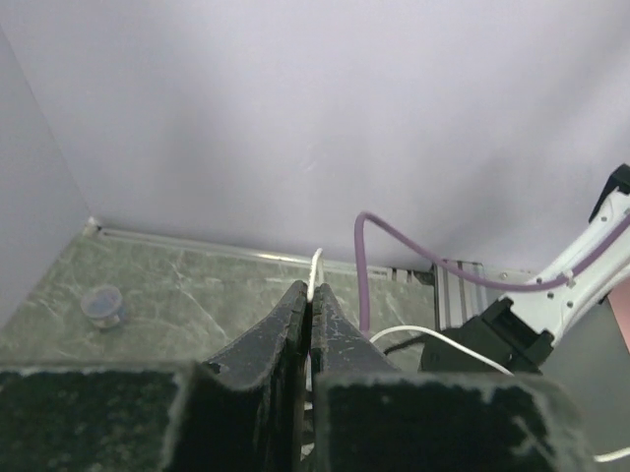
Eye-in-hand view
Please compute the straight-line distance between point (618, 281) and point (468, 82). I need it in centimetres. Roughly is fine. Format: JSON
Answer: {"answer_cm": 31}
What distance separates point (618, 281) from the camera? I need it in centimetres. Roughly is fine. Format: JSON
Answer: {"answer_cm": 45}
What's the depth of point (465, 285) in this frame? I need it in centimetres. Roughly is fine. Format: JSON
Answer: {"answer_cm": 79}
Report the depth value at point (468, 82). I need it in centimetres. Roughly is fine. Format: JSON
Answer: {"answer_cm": 57}
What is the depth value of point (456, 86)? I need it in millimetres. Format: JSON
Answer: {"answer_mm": 578}
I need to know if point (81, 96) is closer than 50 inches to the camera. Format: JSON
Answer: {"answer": true}
